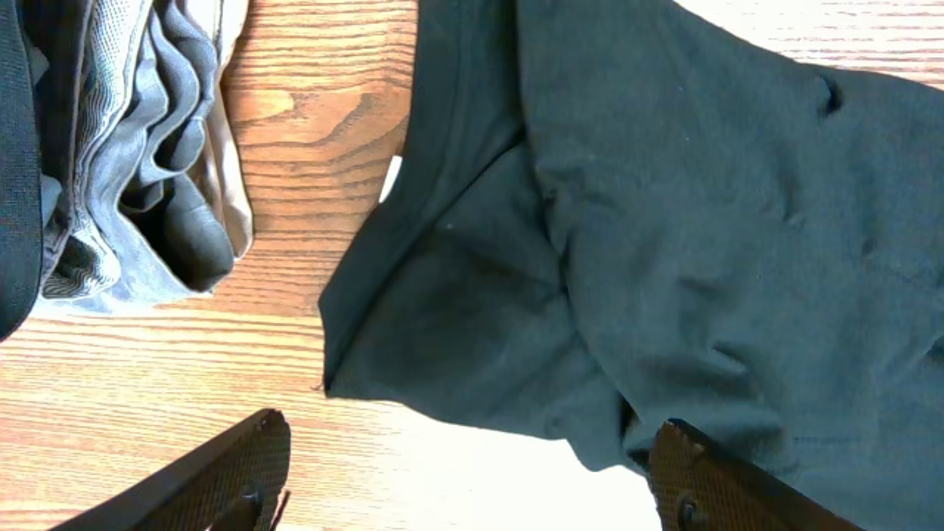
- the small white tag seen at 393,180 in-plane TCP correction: Left by 0.040 m, up by 0.004 m
